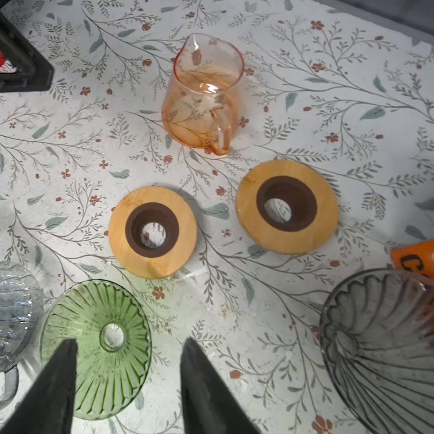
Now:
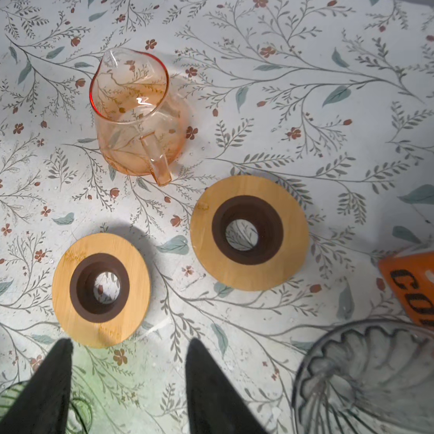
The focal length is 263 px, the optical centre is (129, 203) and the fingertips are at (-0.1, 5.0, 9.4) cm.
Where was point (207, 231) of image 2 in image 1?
[252, 199]
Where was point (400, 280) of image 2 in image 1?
[408, 264]
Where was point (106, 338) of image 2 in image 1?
[154, 270]
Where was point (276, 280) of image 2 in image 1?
[307, 246]
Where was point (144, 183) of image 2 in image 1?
[195, 156]
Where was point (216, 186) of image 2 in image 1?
[263, 166]
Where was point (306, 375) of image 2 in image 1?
[327, 321]
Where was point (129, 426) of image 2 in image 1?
[160, 349]
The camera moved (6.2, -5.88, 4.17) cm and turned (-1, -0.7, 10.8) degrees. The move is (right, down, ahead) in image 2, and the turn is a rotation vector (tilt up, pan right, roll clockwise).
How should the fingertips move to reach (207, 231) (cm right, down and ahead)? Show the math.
In image 1: (252, 199)
Lens distortion: small
Without the rotation = (252, 199) rotated by (1, 0.7, -10.8) degrees = (253, 171)
Shift in y = 171 - 231 = -60 px
Pixels from centre = 171 - 203 = -32 px
Depth = (focal length * move down - pixels from centre * move ahead) / shift = (263 * (-5.88) - (-32) * 4.17) / (-60) = (-1546.44 - (-133.44)) / (-60) = -1413 / (-60) = 23.6 cm
Right of the camera = (x - centre x) * depth / focal length = (207 - 129) * 23.6 / 263 = 7.0 cm
Down from the camera = (y - centre y) * depth / focal length = (231 - 203) * 23.6 / 263 = 2.5 cm
Offset = (right, down, depth) - fingertips = (7.0, 2.5, 23.6) - (-0.1, 5.0, 9.4) = (7.1, -2.5, 14.2) cm
Is that point where the fingertips would close? no
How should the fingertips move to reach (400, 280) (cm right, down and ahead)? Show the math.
In image 1: (408, 264)
Lens distortion: small
Without the rotation = (408, 264) rotated by (1, 0.7, -10.8) degrees = (420, 206)
Shift in y = 206 - 280 = -74 px
Pixels from centre = 206 - 203 = 3 px
Depth = (focal length * move down - pixels from centre * move ahead) / shift = (263 * (-5.88) - 3 * 4.17) / (-74) = (-1546.44 - 12.51) / (-74) = -1558.95 / (-74) = 21.1 cm
Right of the camera ~ 21.9 cm
Down from the camera ~ 5.8 cm
Offset = (right, down, depth) - fingertips = (21.9, 5.8, 21.1) - (-0.1, 5.0, 9.4) = (22.0, 0.8, 11.7) cm
Is that point where the fingertips would close? no
